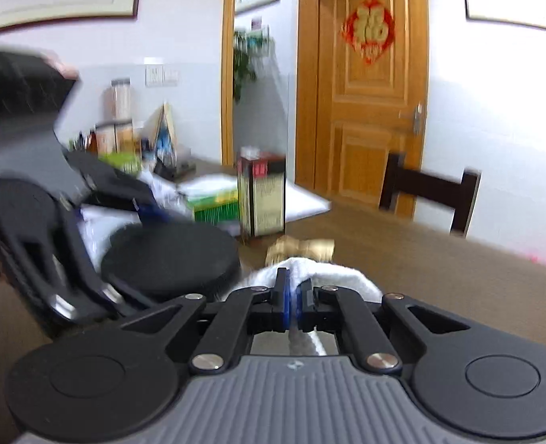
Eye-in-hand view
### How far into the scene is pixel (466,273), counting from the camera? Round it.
0.41 m

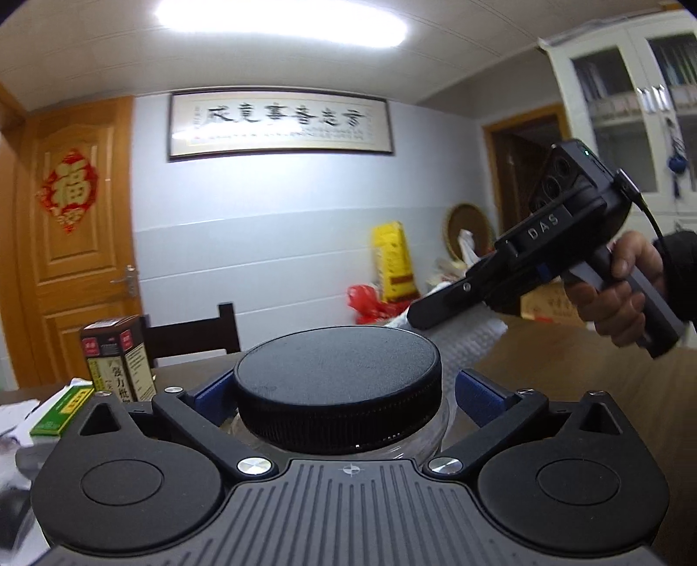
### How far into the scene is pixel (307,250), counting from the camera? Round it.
2.13 m

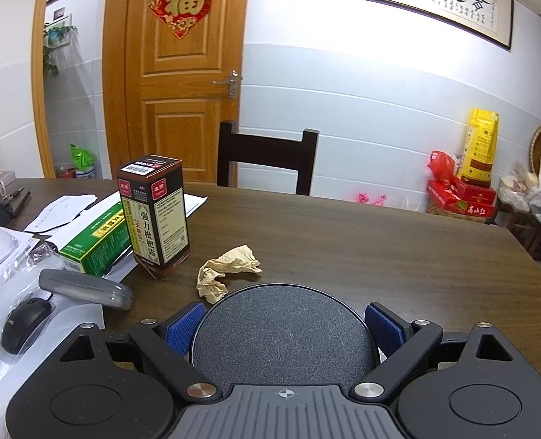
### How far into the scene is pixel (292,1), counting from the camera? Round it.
1.42 m

